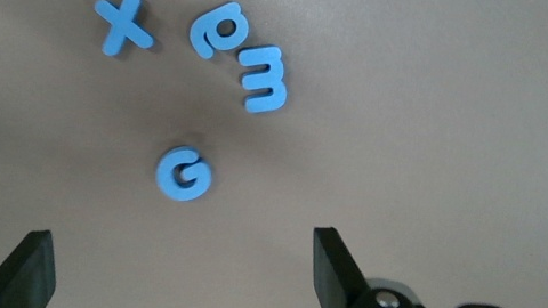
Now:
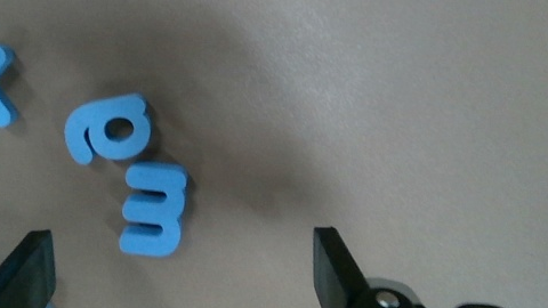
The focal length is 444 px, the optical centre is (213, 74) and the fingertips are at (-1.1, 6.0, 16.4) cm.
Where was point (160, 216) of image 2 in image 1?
[269, 81]
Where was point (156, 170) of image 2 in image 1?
[259, 49]
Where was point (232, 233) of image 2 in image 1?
[320, 86]
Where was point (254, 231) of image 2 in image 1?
[333, 88]
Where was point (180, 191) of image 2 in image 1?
[278, 60]
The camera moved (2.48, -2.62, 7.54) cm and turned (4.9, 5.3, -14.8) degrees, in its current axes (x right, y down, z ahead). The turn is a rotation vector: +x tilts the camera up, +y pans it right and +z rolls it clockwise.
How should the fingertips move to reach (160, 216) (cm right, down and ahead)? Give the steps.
In image 1: (269, 81)
Lens distortion: small
Without the rotation = (269, 81) rotated by (-4.9, -5.3, 14.8) degrees = (220, 127)
Shift in y = 127 − 216 = -89 px
Pixels from centre = 127 − 74 = 53 px
Depth = (focal length × move down − pixels from centre × move ahead) / shift = (444 × (-2.62) − 53 × 7.54) / (-89) = (-1163.28 − 399.62) / (-89) = -1562.9 / (-89) = 17.6 cm
Right of the camera = (x − centre x) × depth / focal length = (160 − 213) × 17.6 / 444 = -2.1 cm
Down from the camera = (y − centre y) × depth / focal length = (216 − 74) × 17.6 / 444 = 5.6 cm
From the fingertips = (right, down, depth) − fingertips = (-2.1, 5.6, 17.6) − (-1.1, 6.0, 16.4) = (-1.0, -0.4, 1.2) cm
Between the fingers? maybe
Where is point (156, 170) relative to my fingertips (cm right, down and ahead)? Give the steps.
In image 1: (259, 49)
Lens distortion: small
Without the rotation = (259, 49) rotated by (-4.9, -5.3, 14.8) degrees = (218, 94)
Shift in y = 94 − 170 = -76 px
Pixels from centre = 94 − 74 = 20 px
Depth = (focal length × move down − pixels from centre × move ahead) / shift = (444 × (-2.62) − 20 × 7.54) / (-76) = (-1163.28 − 150.8) / (-76) = -1314.08 / (-76) = 17.3 cm
Right of the camera = (x − centre x) × depth / focal length = (156 − 213) × 17.3 / 444 = -2.2 cm
Down from the camera = (y − centre y) × depth / focal length = (170 − 74) × 17.3 / 444 = 3.7 cm
From the fingertips = (right, down, depth) − fingertips = (-2.2, 3.7, 17.3) − (-1.1, 6.0, 16.4) = (-1.1, -2.3, 0.9) cm
Between the fingers? no
